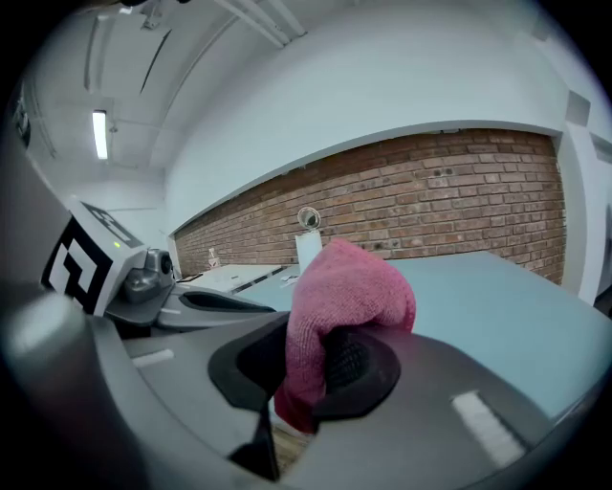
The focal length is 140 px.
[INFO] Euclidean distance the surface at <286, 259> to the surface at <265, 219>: 37.7 centimetres
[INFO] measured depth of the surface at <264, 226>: 117.0 centimetres
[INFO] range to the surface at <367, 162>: 73.2 centimetres
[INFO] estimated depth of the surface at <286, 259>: 109.5 centimetres
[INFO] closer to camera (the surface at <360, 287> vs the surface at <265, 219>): the surface at <360, 287>
